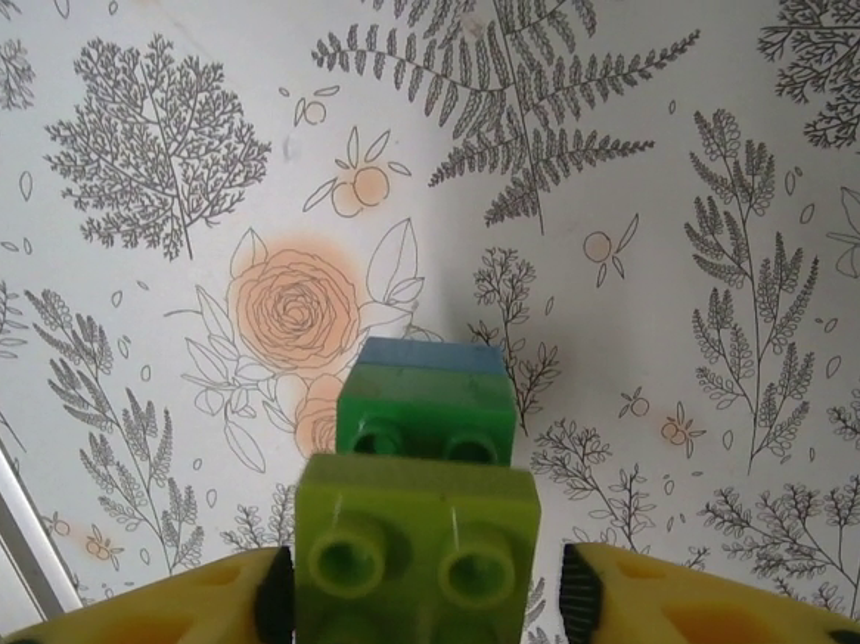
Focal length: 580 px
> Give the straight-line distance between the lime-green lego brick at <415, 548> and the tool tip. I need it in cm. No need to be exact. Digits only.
2
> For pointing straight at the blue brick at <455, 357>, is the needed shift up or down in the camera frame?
up
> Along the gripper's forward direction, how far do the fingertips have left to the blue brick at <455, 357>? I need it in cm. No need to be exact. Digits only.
4
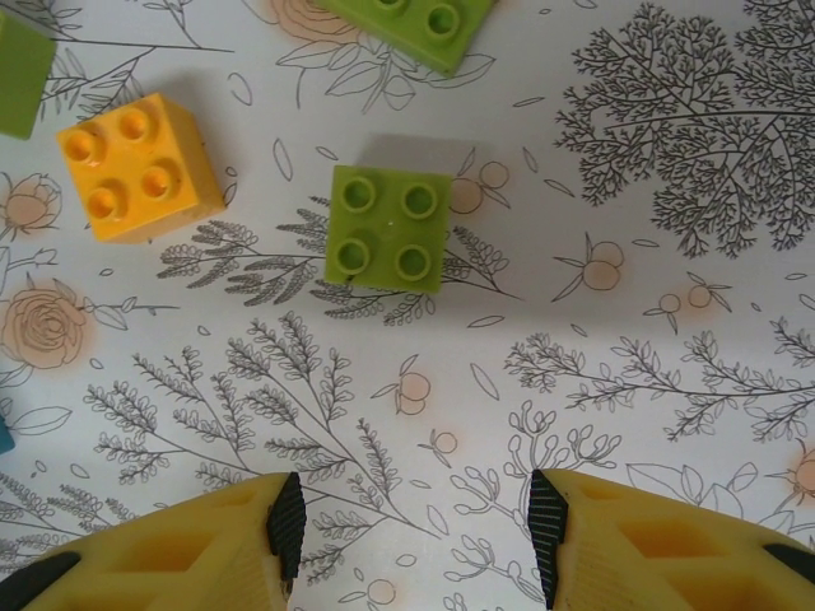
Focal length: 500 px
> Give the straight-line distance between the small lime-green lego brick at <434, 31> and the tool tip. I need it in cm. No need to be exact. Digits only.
12
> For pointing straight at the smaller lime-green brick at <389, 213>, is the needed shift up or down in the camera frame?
up
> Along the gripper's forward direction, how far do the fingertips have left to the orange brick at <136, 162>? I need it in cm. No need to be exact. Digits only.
7
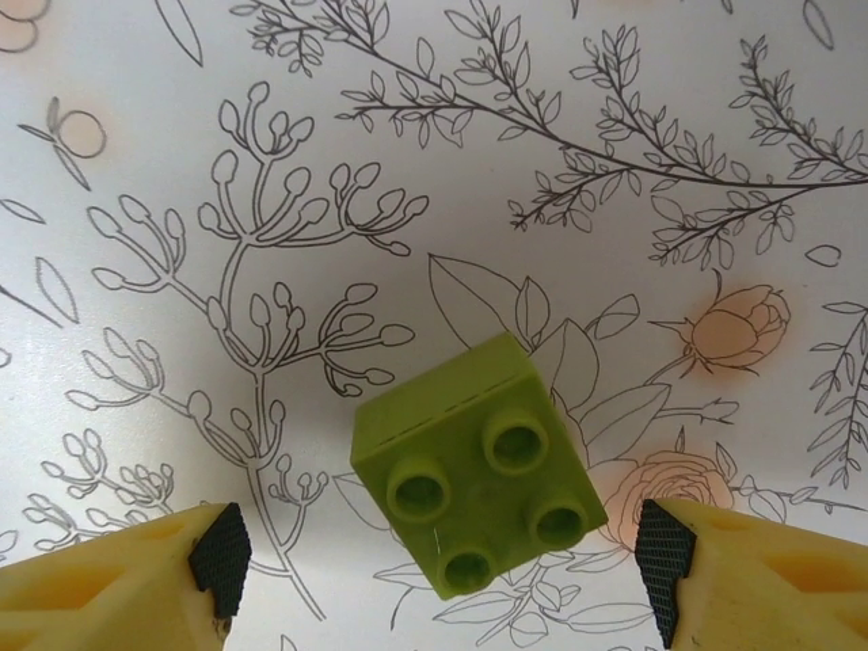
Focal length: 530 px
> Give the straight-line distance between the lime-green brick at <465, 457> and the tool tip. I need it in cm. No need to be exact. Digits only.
2
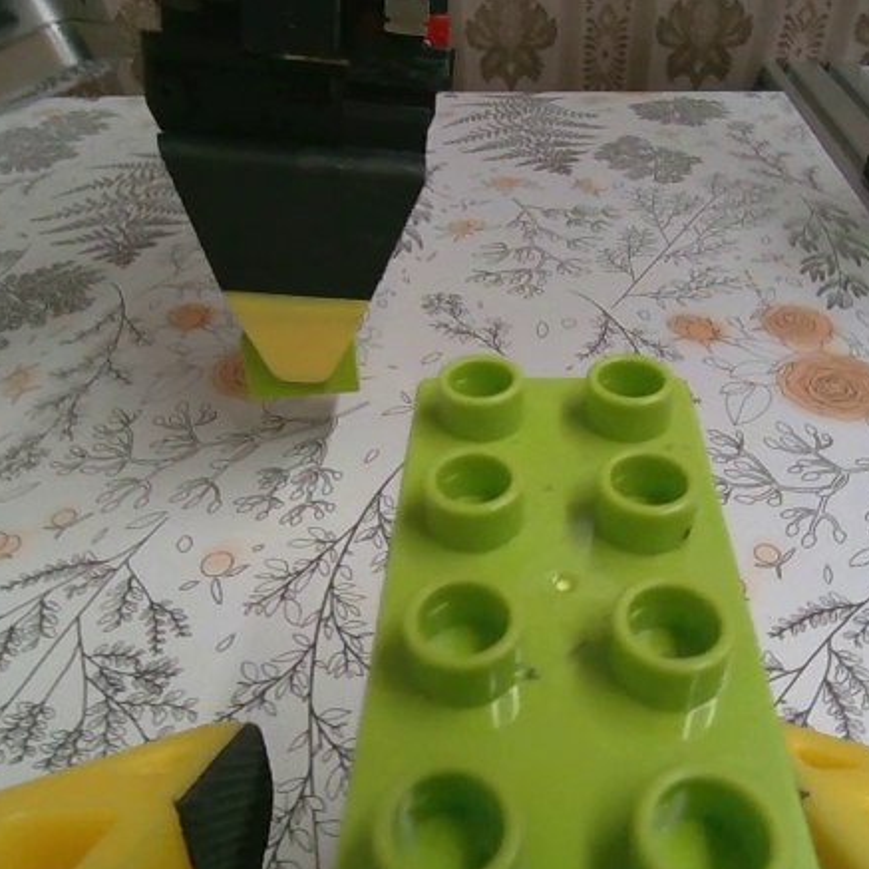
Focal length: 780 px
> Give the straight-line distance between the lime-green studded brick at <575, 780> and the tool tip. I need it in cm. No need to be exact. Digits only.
4
